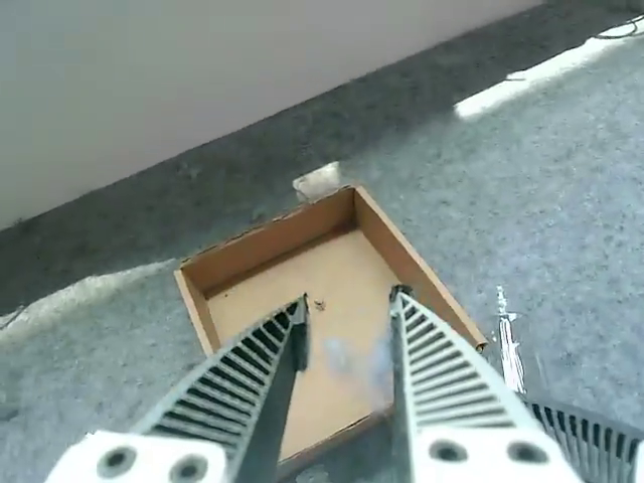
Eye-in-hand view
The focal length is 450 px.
Straight-line distance, the spot at pixel x=418, y=56 to the cardboard box seen at x=332, y=292: thirty-one centimetres.
In this image, the depth of the spot at pixel x=418, y=56 is roughly fifty-one centimetres.
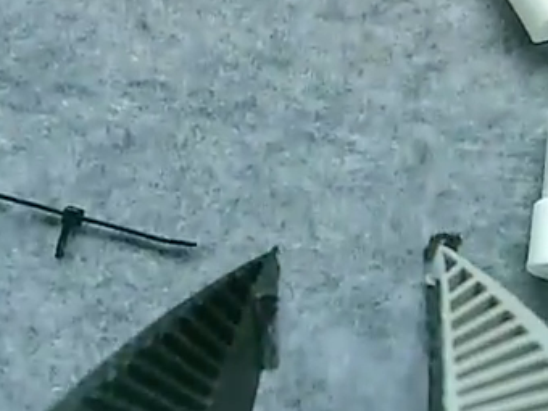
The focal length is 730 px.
Straight-line distance, the spot at pixel x=318, y=121 to the spot at pixel x=416, y=44: three centimetres.
In this image, the depth of the spot at pixel x=60, y=268 is roughly twenty centimetres.
